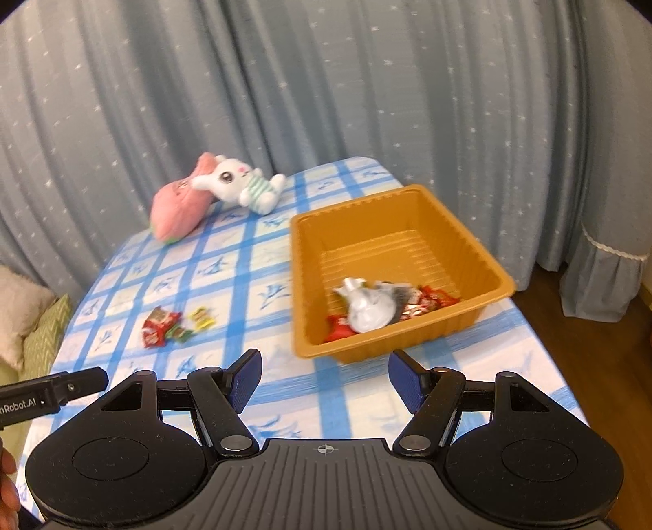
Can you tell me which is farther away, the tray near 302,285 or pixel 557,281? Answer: pixel 557,281
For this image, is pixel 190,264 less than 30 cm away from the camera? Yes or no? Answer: no
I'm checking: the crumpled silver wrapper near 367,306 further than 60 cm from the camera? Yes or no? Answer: no
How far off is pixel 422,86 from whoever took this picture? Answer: about 71.7 cm
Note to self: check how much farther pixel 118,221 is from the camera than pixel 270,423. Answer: about 58.3 cm
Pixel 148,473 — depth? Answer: about 4.2 cm
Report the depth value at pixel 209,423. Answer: about 6.3 cm
